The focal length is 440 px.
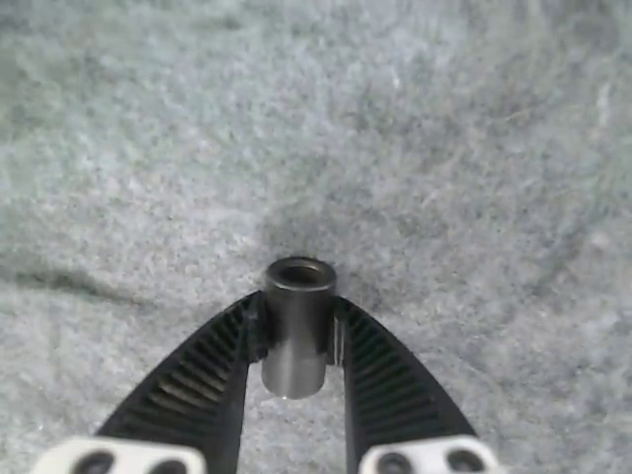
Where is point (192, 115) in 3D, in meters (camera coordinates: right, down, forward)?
(-0.031, -0.029, 0.105)

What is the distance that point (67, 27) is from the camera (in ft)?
0.319

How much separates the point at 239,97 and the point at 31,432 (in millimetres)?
128

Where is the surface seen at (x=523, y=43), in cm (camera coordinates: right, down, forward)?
(4.3, -4.2, 9.7)

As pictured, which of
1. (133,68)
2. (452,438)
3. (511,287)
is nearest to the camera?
(452,438)

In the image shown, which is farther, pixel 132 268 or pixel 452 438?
pixel 132 268

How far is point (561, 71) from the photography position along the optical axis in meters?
0.099

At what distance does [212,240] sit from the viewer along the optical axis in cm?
11.8

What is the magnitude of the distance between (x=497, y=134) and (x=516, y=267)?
1.42 inches

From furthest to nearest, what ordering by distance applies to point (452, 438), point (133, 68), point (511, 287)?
point (511, 287)
point (133, 68)
point (452, 438)

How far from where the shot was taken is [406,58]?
0.325 feet

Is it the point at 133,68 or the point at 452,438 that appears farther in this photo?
the point at 133,68

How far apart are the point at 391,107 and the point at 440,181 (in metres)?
0.022

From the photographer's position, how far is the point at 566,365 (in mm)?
129

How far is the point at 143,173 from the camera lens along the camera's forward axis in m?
0.111

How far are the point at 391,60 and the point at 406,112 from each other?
0.012m

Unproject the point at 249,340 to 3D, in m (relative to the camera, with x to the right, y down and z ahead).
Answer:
(-0.019, 0.025, 0.108)

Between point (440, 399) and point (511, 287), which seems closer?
point (440, 399)

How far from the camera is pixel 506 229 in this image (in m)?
0.115

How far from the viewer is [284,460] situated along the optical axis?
14.6cm

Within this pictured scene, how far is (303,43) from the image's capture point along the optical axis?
9.8cm

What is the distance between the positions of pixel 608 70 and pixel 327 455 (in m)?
0.132

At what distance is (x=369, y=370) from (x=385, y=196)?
43 millimetres
